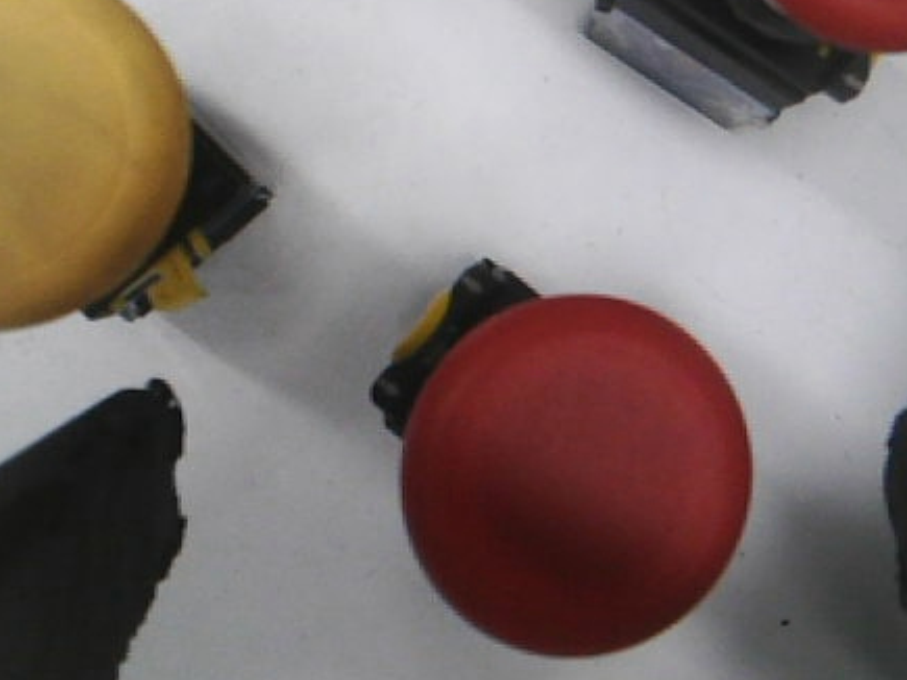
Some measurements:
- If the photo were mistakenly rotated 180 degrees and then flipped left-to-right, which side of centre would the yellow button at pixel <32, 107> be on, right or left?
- Left.
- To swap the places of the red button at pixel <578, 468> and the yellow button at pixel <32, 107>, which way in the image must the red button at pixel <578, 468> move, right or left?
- Left.
